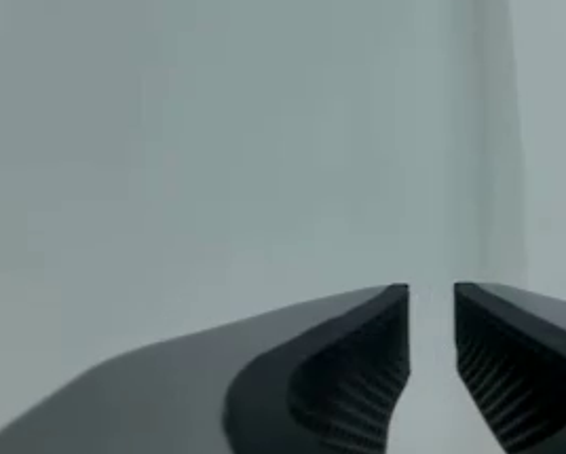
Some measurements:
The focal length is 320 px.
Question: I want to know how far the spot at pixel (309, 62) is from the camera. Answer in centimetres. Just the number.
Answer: 17.0

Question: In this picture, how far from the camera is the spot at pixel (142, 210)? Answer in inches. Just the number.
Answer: 7.8

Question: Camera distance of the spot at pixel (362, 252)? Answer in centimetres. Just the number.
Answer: 17.0

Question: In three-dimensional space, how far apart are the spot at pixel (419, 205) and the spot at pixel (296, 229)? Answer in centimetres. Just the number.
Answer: 6.6

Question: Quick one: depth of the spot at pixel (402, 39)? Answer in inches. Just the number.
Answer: 6.1

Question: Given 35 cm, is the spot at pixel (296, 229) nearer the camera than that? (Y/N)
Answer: Y

